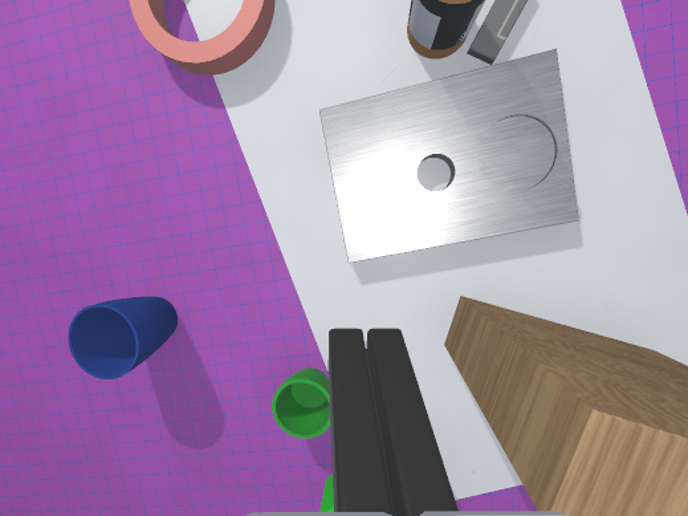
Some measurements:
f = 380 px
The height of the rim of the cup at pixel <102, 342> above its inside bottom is 64 millimetres.
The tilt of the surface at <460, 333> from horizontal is 90 deg.
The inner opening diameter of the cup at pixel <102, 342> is 52 millimetres.
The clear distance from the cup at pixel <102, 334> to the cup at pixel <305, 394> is 98 millimetres.
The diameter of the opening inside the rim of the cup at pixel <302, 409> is 41 millimetres.
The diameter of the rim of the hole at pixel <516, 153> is 51 millimetres.
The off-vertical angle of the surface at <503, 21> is 90 deg.
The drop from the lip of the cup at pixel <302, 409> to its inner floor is 32 millimetres.
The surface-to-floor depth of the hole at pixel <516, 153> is 3 millimetres.
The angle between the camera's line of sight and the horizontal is 83 deg.
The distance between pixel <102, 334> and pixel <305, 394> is 170 millimetres.
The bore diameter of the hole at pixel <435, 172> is 26 millimetres.
